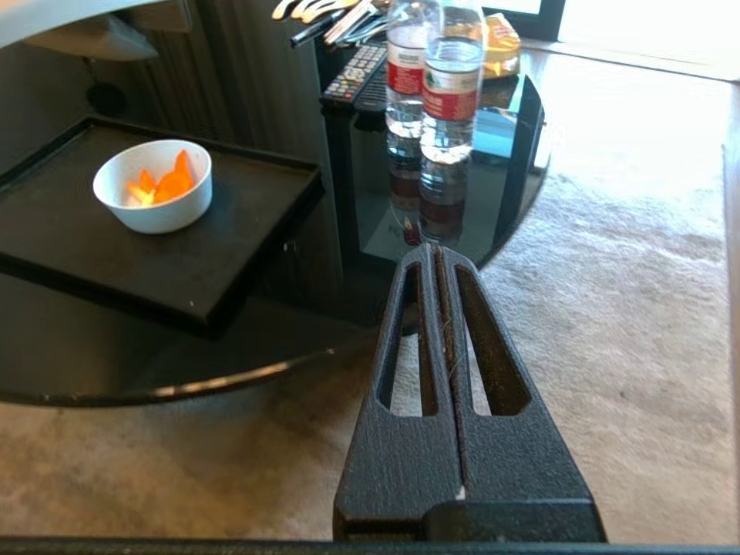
Give an estimate of the distance between the black tray seen at (32, 228) and the small white bowl seen at (159, 218). In centimeters, please.
about 16.2 cm
Any idea how wide the small white bowl seen at (159, 218) is, in centimeters?
about 12.5 cm
How much distance separates the camera from the small white bowl seen at (159, 218), in centimeters?
about 51.5 cm
